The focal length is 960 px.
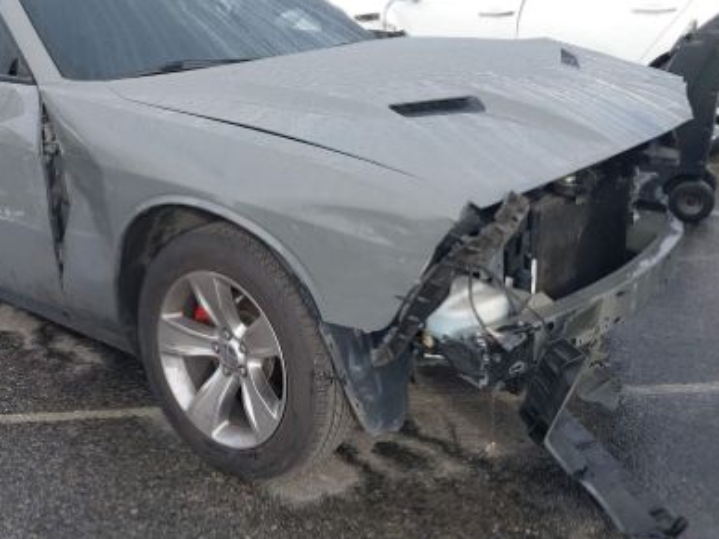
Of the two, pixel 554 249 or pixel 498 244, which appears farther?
pixel 554 249

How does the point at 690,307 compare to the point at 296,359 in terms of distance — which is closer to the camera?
the point at 296,359

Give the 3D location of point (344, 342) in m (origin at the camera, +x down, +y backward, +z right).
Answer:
(0.20, -2.68, -0.04)

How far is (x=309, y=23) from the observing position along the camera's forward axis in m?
4.11

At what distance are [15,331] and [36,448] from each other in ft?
3.47

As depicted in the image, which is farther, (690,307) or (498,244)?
(690,307)

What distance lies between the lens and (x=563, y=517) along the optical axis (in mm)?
2960

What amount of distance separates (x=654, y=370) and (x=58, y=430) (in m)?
2.30

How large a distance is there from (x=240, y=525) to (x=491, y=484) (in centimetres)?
81

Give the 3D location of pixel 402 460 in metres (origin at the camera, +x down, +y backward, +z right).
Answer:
(0.63, -3.25, 0.14)

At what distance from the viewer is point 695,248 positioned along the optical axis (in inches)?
210

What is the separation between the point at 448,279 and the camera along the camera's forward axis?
8.19 ft

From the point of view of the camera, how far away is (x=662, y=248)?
3.34m

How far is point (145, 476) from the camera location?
3.12m

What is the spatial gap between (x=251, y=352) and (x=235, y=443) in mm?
326

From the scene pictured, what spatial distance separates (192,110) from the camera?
2927 mm

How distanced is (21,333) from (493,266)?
7.72ft

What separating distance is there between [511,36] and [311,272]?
524cm

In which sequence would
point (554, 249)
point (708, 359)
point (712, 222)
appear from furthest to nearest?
point (712, 222) > point (708, 359) > point (554, 249)

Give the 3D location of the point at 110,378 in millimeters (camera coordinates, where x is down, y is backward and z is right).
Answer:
(433, -3768, -990)

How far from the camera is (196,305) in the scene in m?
3.08

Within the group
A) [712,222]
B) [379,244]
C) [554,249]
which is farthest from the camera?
[712,222]

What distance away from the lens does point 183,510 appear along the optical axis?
2.94 m
